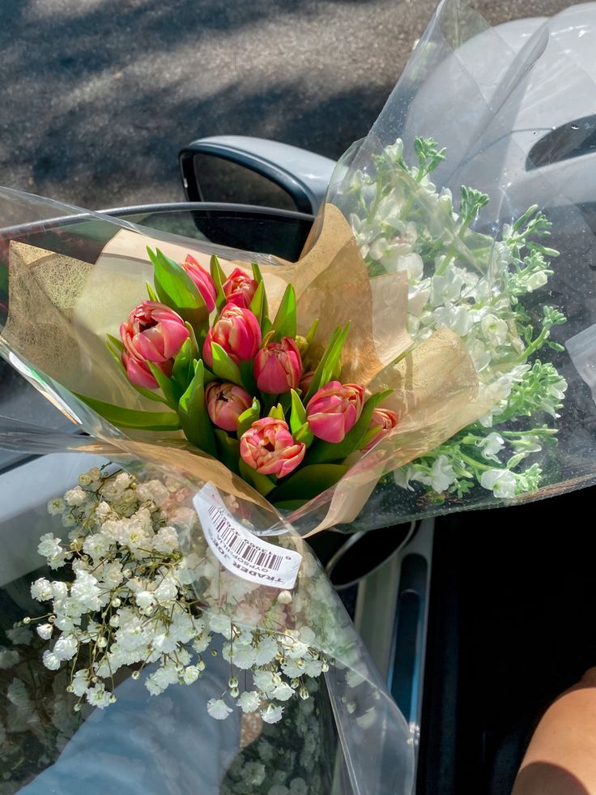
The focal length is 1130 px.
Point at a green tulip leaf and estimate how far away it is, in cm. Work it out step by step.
Location: (133, 416)
Endpoints: (74, 393), (180, 426)
Size in the image = sqrt((180 - 74)**2 + (426 - 393)**2) = 111 px
True size ~ 7.7 cm
Distance from the camera = focal length * true size / size in the image = 1130 * 7.7 / 111 = 78.4 cm
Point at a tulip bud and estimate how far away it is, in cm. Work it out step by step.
Location: (151, 341)
Endpoints: (138, 386), (162, 304)
Size in the image = sqrt((162 - 138)**2 + (386 - 304)**2) = 85 px
True size ~ 5.7 cm
Distance from the camera = focal length * true size / size in the image = 1130 * 5.7 / 85 = 75.8 cm
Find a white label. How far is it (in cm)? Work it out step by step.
Location: (244, 545)
Endpoints: (193, 502), (293, 587)
Size in the image = sqrt((293 - 193)**2 + (587 - 502)**2) = 131 px
True size ~ 8.6 cm
Distance from the camera = focal length * true size / size in the image = 1130 * 8.6 / 131 = 74.2 cm
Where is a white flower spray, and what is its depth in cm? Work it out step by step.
Location: (470, 309)
Endpoints: (399, 141), (525, 491)
Size in the image = sqrt((525 - 399)**2 + (491 - 141)**2) = 372 px
True size ~ 25.9 cm
Distance from the camera = focal length * true size / size in the image = 1130 * 25.9 / 372 = 78.7 cm
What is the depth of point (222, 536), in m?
0.734
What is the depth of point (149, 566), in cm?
75.7
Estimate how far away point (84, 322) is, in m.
0.799
